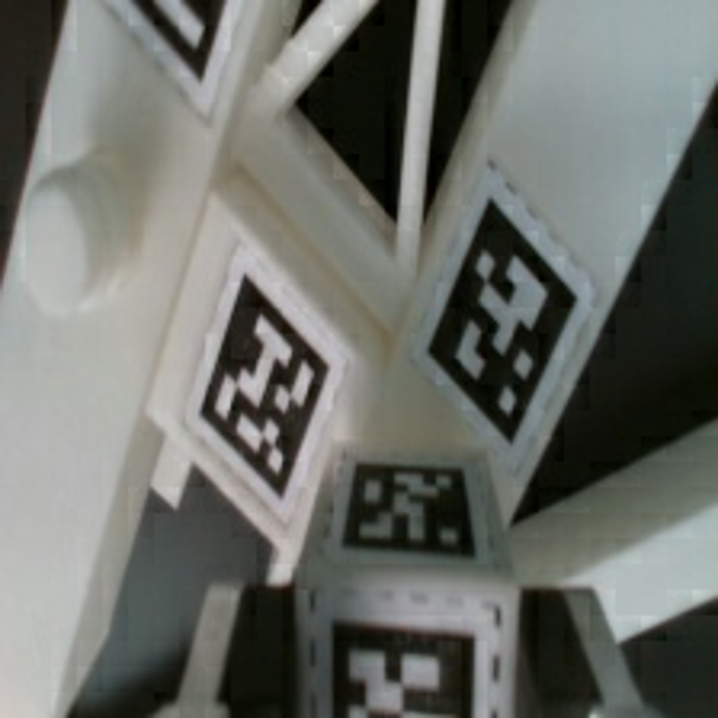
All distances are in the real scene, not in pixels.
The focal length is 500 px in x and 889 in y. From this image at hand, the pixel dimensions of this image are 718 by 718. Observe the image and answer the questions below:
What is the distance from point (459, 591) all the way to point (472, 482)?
0.017 meters

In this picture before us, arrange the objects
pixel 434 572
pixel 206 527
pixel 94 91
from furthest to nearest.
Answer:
1. pixel 206 527
2. pixel 94 91
3. pixel 434 572

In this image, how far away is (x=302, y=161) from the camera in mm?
110

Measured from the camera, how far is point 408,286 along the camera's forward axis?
0.369 feet

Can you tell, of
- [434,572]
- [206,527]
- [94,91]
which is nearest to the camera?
[434,572]

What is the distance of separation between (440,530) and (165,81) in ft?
0.235

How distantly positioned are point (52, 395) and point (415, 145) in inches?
3.33

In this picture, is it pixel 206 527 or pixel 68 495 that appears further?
pixel 206 527

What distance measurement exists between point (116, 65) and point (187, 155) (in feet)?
0.053

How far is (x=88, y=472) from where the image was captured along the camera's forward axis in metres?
0.114

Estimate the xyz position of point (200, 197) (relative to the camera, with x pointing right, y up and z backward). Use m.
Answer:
(-0.033, 0.018, -0.103)

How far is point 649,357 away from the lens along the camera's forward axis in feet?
0.591

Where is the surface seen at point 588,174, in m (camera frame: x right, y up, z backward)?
(0.044, 0.020, -0.099)

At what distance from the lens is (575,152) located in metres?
0.098

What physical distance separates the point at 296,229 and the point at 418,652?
0.062 metres

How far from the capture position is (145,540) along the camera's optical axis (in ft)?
0.703

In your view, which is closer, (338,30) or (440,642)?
(440,642)

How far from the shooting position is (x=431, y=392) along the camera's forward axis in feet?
0.352

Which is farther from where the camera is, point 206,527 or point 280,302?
point 206,527

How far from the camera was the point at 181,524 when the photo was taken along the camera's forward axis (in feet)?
0.692

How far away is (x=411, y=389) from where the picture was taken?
108 mm

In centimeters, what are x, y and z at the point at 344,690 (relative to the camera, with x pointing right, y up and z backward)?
(-0.3, -2.6, -7.0)

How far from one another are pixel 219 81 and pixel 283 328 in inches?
1.19
